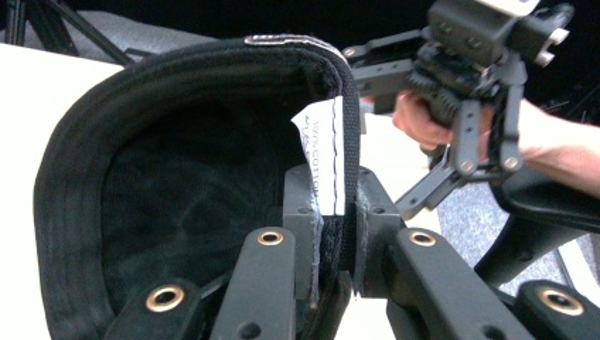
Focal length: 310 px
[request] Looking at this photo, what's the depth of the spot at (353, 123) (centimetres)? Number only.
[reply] 9.3
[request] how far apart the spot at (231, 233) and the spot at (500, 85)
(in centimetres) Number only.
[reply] 18.0
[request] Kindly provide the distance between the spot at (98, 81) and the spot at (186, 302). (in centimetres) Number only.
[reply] 39.2
